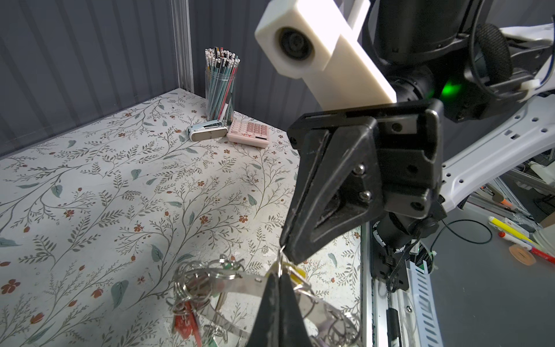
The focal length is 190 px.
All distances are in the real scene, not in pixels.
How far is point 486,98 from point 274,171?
40.5 centimetres

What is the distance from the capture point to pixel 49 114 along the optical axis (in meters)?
0.44

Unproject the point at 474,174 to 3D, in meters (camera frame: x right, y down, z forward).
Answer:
(0.308, 0.001, 0.304)

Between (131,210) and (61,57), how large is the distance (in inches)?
14.37

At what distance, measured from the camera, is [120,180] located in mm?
396

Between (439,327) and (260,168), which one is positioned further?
(260,168)

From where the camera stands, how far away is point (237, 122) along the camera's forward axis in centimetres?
61.9

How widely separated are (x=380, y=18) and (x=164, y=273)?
0.39 meters

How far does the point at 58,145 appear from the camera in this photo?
0.42 m

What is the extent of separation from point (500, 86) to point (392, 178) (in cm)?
12.8

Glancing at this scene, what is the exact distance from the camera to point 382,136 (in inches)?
4.97

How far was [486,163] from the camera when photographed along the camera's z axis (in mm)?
297

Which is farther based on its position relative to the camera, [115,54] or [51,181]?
[115,54]

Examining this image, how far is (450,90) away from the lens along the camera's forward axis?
17.5cm

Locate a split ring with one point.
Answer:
[281,258]

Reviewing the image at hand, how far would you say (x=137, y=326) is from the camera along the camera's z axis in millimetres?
250

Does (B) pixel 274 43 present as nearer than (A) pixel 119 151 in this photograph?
Yes

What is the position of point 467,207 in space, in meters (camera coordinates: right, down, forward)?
(0.596, 0.098, 0.608)
